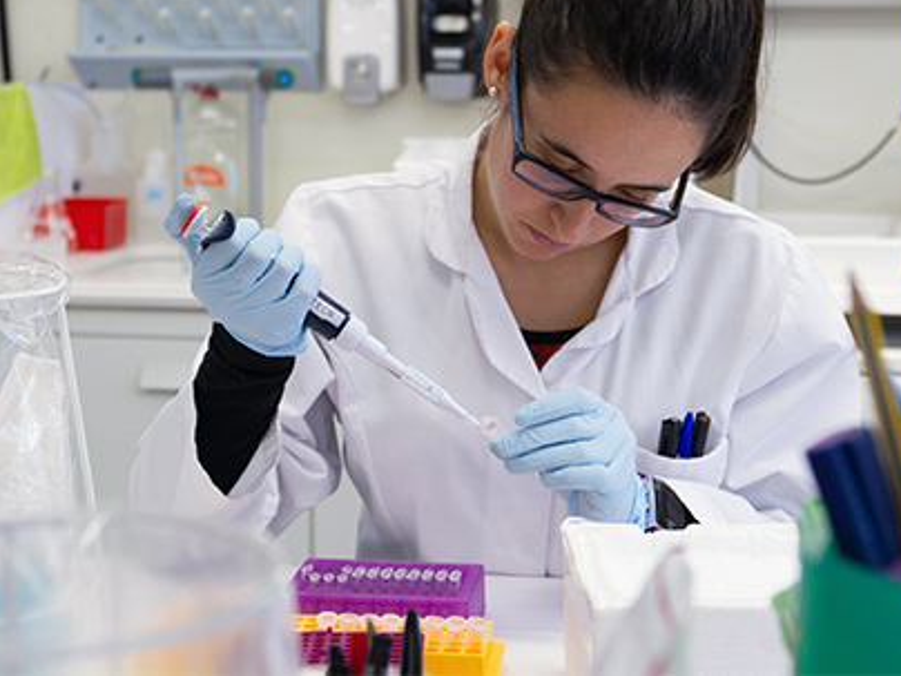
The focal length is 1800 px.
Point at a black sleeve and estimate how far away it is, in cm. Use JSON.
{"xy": [235, 404], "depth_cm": 133.9}
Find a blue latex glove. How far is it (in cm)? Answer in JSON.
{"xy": [250, 282], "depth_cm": 124.3}
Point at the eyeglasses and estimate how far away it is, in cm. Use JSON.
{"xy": [576, 188], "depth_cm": 132.8}
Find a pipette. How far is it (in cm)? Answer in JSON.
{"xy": [342, 326], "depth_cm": 127.1}
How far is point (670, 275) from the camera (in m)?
1.536
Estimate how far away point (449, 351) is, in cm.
150.0
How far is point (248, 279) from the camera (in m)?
1.241
